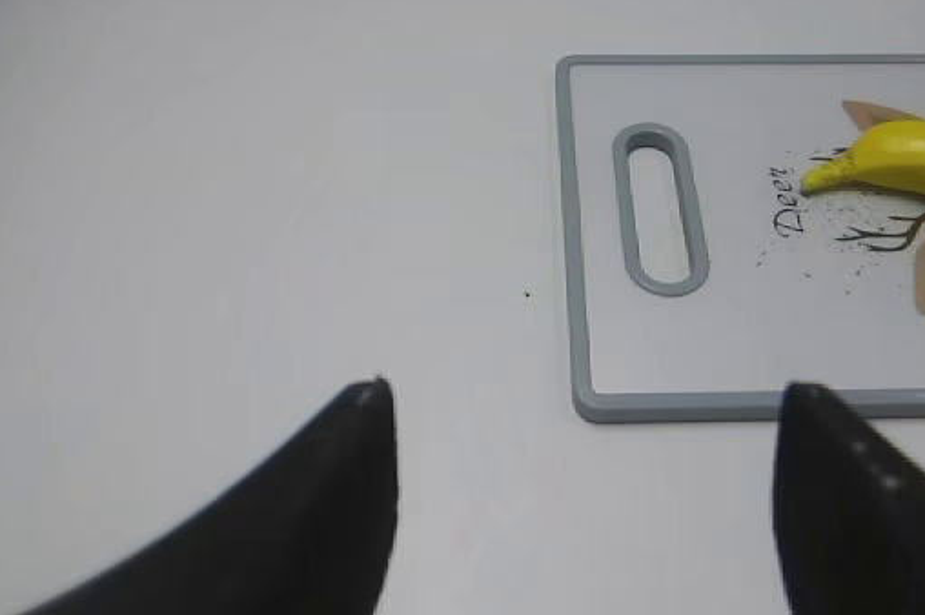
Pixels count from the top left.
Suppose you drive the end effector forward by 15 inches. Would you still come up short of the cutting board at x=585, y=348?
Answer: no
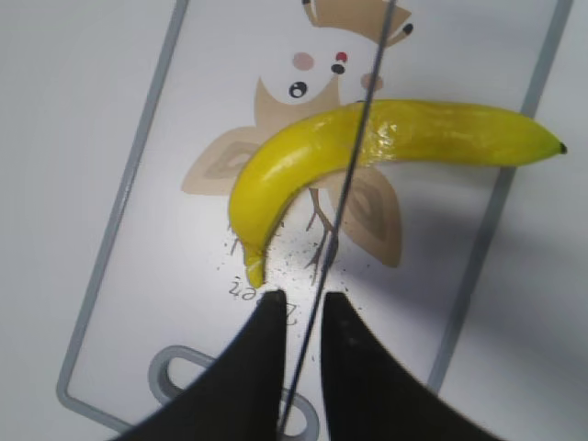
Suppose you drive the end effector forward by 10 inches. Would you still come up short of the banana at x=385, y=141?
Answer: no
